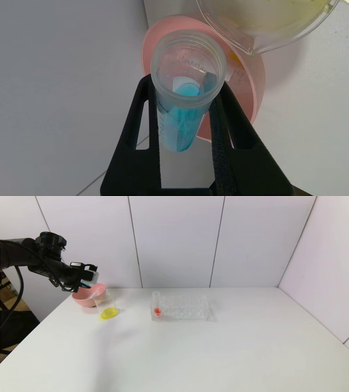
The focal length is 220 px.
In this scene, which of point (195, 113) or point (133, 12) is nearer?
point (195, 113)

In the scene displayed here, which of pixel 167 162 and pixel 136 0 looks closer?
pixel 136 0

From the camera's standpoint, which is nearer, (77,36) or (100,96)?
(77,36)

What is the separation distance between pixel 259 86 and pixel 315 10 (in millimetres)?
79

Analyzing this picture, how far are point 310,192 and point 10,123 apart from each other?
38.7 centimetres

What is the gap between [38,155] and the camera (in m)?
0.276

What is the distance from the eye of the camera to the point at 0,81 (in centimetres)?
22.0

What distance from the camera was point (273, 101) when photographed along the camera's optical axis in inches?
10.73

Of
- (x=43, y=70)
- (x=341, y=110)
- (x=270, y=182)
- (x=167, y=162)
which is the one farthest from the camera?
(x=167, y=162)

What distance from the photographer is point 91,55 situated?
0.951 feet

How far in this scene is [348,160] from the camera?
0.825ft

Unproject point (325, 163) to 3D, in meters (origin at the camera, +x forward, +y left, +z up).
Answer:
(0.271, -0.177, -0.076)

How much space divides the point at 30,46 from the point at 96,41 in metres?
0.081

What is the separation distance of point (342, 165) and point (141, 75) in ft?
0.957

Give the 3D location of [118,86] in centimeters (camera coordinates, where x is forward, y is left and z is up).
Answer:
(34.2, 8.8, 1.8)

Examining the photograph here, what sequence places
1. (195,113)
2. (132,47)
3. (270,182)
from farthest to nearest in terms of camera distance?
1. (132,47)
2. (195,113)
3. (270,182)

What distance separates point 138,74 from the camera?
366mm

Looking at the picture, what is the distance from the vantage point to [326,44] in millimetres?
204

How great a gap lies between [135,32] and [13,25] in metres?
0.163

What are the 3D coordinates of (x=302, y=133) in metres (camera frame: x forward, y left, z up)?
(0.270, -0.151, -0.041)

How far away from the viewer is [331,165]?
268mm

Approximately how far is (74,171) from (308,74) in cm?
32.9

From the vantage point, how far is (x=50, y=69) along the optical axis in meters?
0.255
